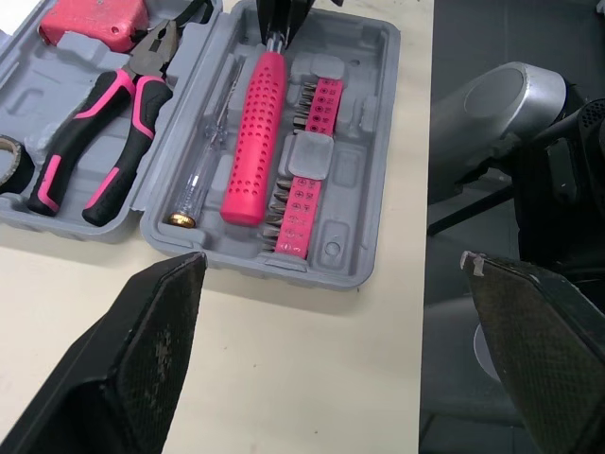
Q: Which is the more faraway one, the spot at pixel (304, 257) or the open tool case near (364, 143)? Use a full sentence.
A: For the spot at pixel (304, 257) versus the open tool case near (364, 143), the deeper object is the open tool case near (364, 143).
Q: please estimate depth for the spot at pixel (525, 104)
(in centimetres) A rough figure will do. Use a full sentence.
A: In camera coordinates, the spot at pixel (525, 104) has a depth of 33cm.
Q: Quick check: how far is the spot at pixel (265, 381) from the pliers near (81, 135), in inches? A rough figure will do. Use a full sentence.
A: From the spot at pixel (265, 381) to the pliers near (81, 135) it is 7in.
